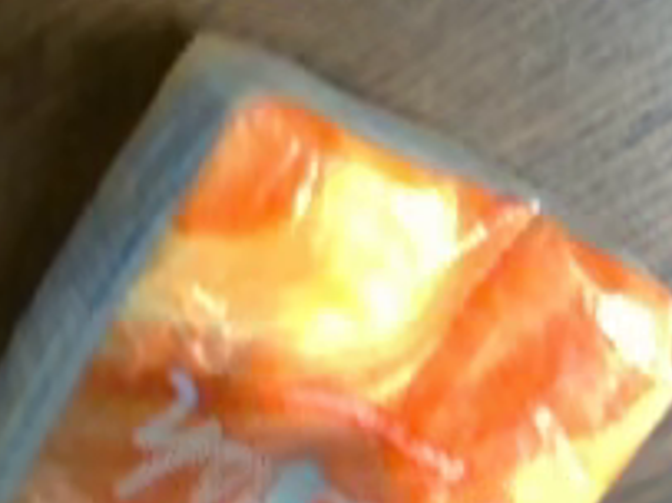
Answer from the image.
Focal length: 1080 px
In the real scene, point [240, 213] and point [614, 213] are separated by 5 cm, point to point.
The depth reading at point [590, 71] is 12 cm.
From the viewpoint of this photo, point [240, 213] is 9 cm away.
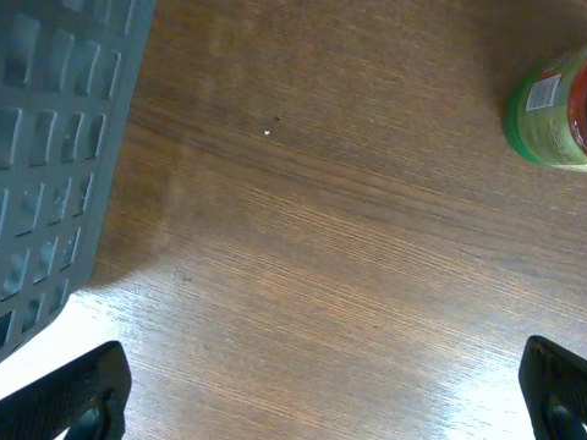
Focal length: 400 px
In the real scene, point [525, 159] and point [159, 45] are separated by 26 cm, point to point.
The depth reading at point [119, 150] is 30 cm.
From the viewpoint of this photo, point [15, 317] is 23 cm away.
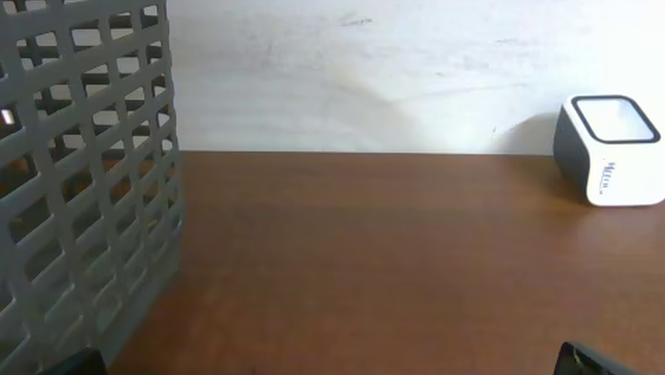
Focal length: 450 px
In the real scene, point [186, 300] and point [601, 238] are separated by 39 cm, point to point.
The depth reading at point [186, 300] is 36 cm.
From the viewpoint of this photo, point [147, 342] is 32 cm away.
